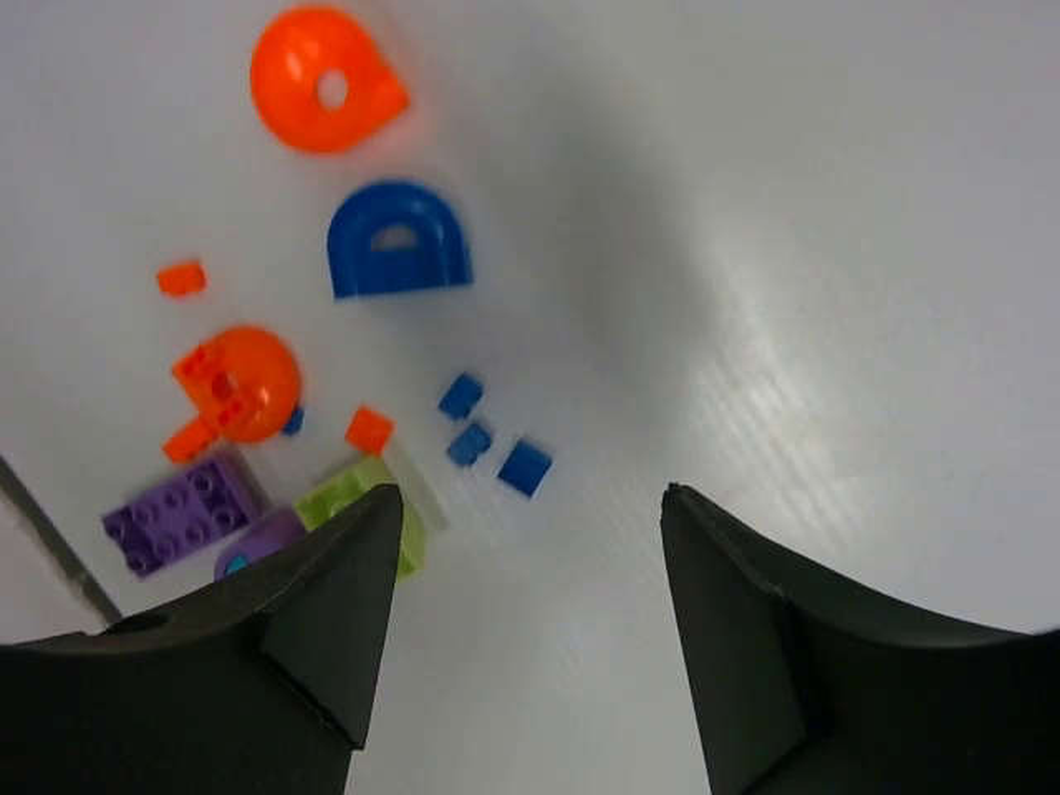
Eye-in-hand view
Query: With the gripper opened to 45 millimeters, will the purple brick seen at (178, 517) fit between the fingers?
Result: yes
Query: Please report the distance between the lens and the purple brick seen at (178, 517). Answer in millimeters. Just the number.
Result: 261
